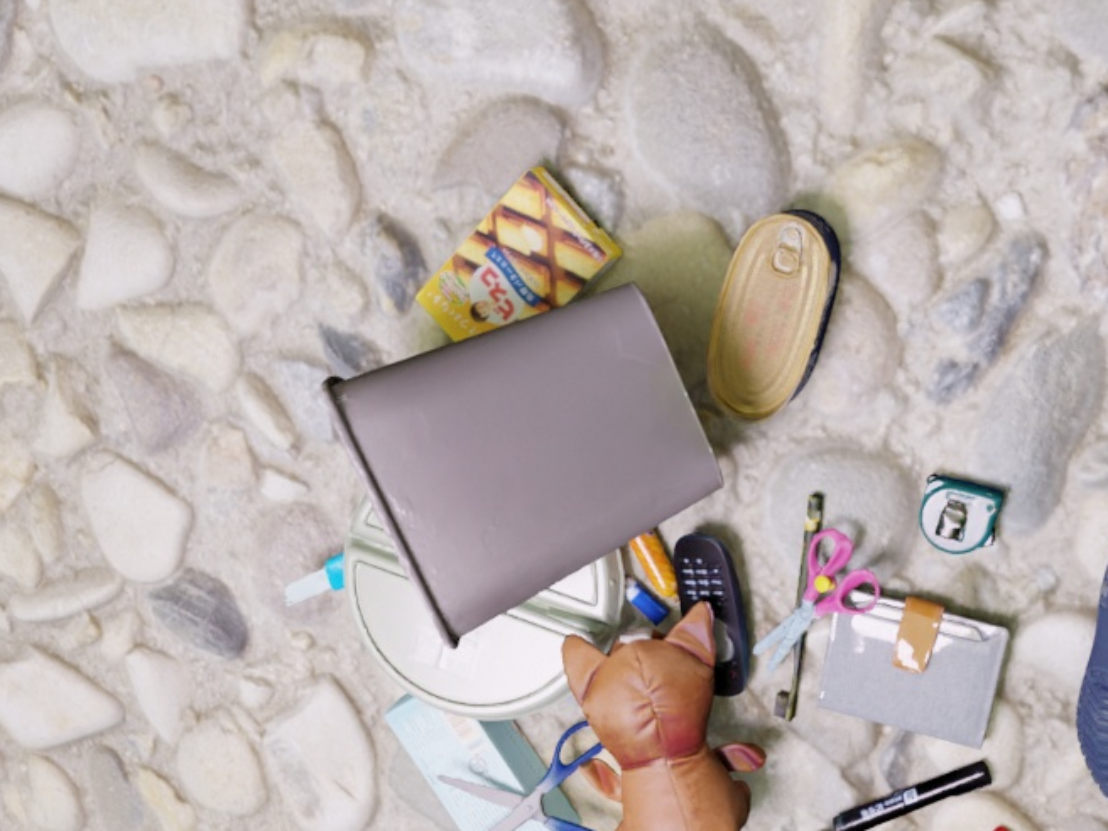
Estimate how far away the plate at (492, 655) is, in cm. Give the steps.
Edges: (344, 577), (624, 630)
Real size parallel to the image plane ≈ 22.2 cm
Size in pixels = sqrt((624 - 344)^2 + (630 - 577)^2) = 285 px
Focal length ≈ 1550 px
Distance = focal length * real size / size in pixels = 1550 * 22.2 / 285 = 120.7 cm
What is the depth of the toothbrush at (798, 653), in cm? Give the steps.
Edges: (821, 491), (783, 720)
Real size parallel to the image plane ≈ 17.6 cm
Size in pixels = sqrt((821 - 783)^2 + (720 - 491)^2) = 232 px
Distance = focal length * real size / size in pixels = 1550 * 17.6 / 232 = 117.6 cm
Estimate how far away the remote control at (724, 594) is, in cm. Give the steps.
Edges: (691, 532), (741, 693)
Real size parallel to the image plane ≈ 12.9 cm
Size in pixels = sqrt((741 - 691)^2 + (693 - 532)^2) = 169 px
Distance = focal length * real size / size in pixels = 1550 * 12.9 / 169 = 118.3 cm
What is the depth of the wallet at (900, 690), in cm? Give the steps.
Edges: (826, 640), (998, 686)
Real size parallel to the image plane ≈ 13.2 cm
Size in pixels = sqrt((998 - 826)^2 + (686 - 640)^2) = 178 px
Distance = focal length * real size / size in pixels = 1550 * 13.2 / 178 = 114.9 cm
